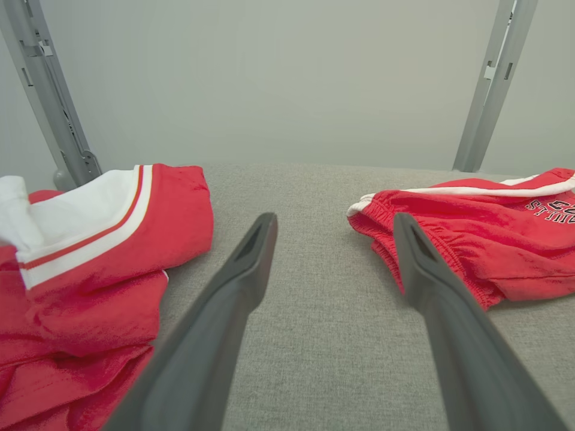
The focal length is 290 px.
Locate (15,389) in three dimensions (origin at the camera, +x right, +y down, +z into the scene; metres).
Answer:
(-0.151, 0.097, 0.172)

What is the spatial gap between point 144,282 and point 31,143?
632 millimetres

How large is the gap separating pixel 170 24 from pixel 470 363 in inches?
30.56

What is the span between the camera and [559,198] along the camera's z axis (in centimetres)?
27.9

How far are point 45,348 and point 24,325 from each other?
0.019 m

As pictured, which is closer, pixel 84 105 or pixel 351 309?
pixel 351 309

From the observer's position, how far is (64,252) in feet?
0.596

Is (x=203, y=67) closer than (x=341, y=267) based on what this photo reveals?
No

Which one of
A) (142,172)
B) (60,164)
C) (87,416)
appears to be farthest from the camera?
(60,164)

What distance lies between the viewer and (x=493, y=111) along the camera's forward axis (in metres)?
0.625

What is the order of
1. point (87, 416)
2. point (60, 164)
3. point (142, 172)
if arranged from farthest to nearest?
point (60, 164)
point (142, 172)
point (87, 416)

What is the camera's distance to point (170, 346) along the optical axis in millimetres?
65

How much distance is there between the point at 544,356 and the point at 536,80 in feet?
2.226

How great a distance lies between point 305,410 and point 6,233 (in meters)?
0.190

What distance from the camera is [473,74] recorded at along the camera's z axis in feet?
1.935

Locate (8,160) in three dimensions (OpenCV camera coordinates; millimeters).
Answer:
(-530, -105, 591)

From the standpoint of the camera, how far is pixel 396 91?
0.634 metres

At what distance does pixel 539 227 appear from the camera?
0.779 ft

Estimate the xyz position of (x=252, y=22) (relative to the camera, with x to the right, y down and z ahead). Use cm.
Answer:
(-7.3, -40.4, 60.4)

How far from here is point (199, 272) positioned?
0.264 meters

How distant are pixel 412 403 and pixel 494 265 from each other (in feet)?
0.352

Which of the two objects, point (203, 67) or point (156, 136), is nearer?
point (203, 67)

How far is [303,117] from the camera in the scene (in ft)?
2.295
